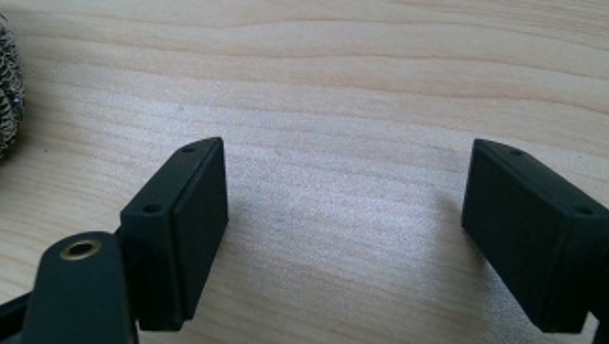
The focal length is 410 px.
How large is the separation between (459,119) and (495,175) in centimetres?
4.7

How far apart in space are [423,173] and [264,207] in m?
0.046

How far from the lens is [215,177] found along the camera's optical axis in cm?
8.6

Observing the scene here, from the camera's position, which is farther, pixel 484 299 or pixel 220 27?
pixel 220 27

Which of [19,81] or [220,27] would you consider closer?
[19,81]

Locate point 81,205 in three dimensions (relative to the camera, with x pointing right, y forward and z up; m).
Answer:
(-0.062, 0.114, -0.009)

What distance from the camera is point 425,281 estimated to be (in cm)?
10.4

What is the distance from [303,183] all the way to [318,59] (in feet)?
0.147

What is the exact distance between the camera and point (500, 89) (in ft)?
0.421

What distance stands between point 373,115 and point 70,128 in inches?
3.63

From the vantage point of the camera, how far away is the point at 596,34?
0.450 ft

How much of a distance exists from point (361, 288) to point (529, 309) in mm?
40

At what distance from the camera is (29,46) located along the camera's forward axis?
0.138 metres

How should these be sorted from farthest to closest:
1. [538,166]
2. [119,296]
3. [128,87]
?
[128,87] → [538,166] → [119,296]

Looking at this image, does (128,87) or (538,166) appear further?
(128,87)

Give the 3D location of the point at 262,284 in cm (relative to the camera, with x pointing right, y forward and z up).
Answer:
(-1.1, 10.5, -2.8)

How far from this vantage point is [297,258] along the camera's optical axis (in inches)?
4.22

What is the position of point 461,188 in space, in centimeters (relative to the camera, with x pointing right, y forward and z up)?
(4.4, 11.4, -0.5)

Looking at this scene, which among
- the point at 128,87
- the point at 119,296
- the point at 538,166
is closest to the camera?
the point at 119,296

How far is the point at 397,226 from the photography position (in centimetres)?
11.0

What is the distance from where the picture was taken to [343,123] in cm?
12.4

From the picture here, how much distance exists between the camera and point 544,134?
12.1 centimetres

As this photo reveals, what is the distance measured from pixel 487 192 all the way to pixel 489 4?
93 millimetres
